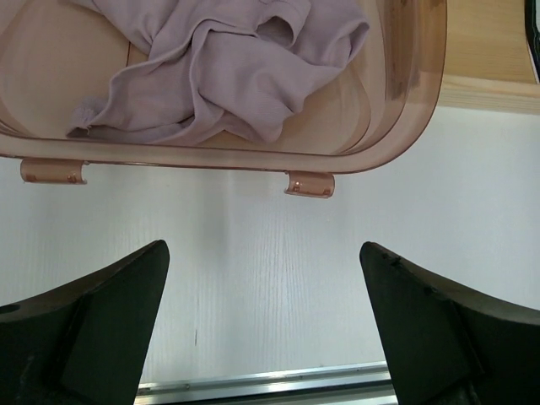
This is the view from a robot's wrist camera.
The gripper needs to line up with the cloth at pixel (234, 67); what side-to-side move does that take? Approximately 3.2 centimeters to the left.
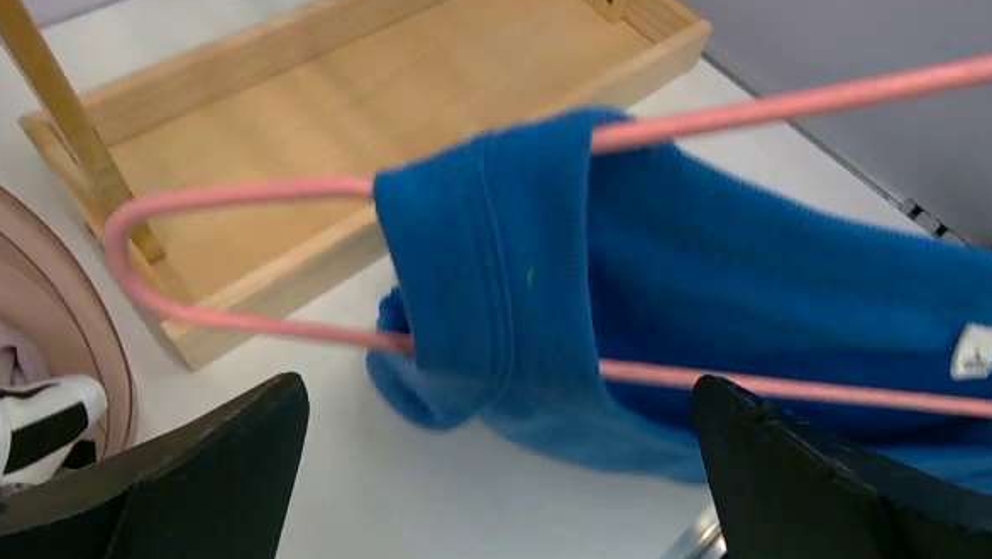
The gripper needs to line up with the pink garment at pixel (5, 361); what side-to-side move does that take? Approximately 30.3 centimeters to the left.
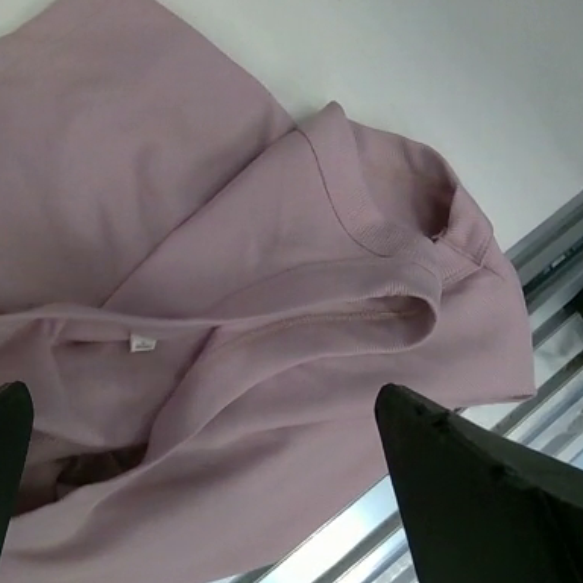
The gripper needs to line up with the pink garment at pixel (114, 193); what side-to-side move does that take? Approximately 4.9 centimeters to the left.
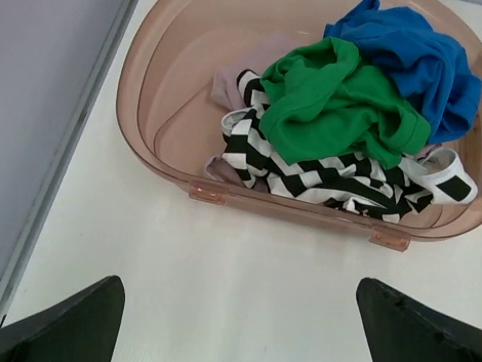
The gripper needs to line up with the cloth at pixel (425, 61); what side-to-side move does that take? Approximately 17.5 centimeters to the right.
